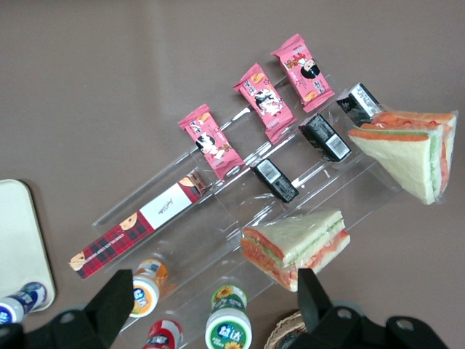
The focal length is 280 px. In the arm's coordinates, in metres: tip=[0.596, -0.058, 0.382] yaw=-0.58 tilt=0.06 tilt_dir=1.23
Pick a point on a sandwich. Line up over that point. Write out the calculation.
Sandwich: at (281, 246)
Going straight down, the gripper lands at: (234, 188)
Offset right in the image ≈ 0.056 m
Offset up in the image ≈ -0.038 m
Image right, in the arm's axes = (cos(yaw), sin(yaw)) = (cos(-0.58), sin(-0.58)) = (0.836, -0.548)
Image up, in the arm's axes = (-sin(yaw), cos(yaw)) = (0.548, 0.836)
Move = offset right × image right + offset up × image up = 0.056 × (0.836, -0.548) + (-0.038) × (0.548, 0.836) = (0.026, -0.062) m
Target = tip + move = (0.596, -0.058) + (0.026, -0.062) = (0.622, -0.120) m
Distance to move = √(0.026² + (-0.062)²) = 0.067 m
Lined up before moving (within 0.02 m)? 0.067 ≥ 0.02, so no
